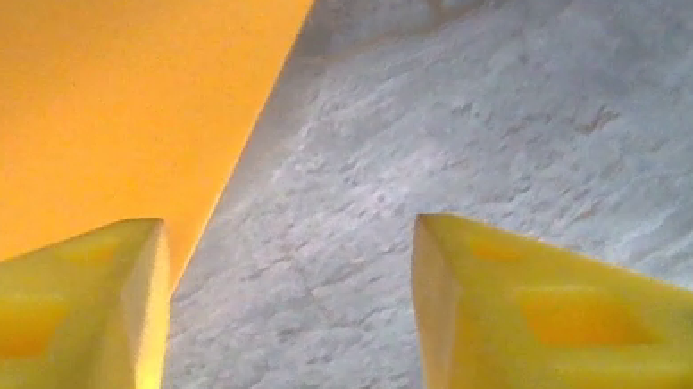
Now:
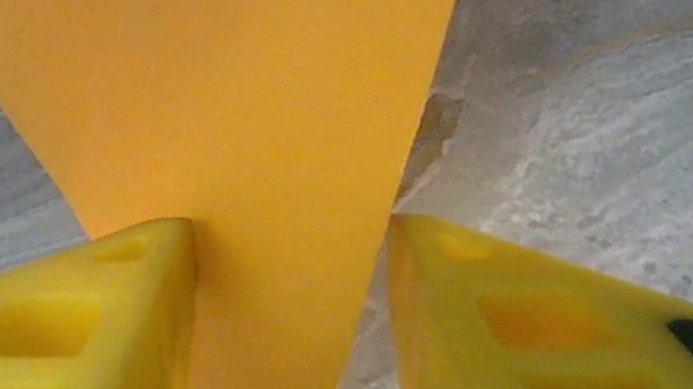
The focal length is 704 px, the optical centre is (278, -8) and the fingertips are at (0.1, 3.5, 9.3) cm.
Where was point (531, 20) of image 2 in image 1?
[318, 23]
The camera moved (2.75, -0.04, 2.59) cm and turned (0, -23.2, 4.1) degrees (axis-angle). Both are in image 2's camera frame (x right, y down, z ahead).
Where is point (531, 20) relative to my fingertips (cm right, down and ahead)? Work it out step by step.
In image 1: (318, 23)
Lens distortion: small
With the camera's turn undone = (318, 23) rotated by (0, 23.2, -4.1) degrees = (631, 12)
Parallax in x = 631 - 531 = 100 px
Pixels from centre = 631 - 278 = 353 px
Depth = (focal length * move right - pixels from centre * move ahead) / parallax = (704 * 2.75 - 353 * 2.59) / 100 = (1936 - 914.27) / 100 = 1021.73 / 100 = 10.2 cm
Right of the camera = (x - centre x) * depth / focal length = (531 - 278) * 10.2 / 704 = 3.7 cm
Down from the camera = (y - centre y) * depth / focal length = (20 - (-8)) * 10.2 / 704 = 0.4 cm
From the fingertips = (right, down, depth) - fingertips = (3.7, 0.4, 10.2) - (0.1, 3.5, 9.3) = (3.6, -3.1, 0.9) cm
Is that point where the fingertips would close? no
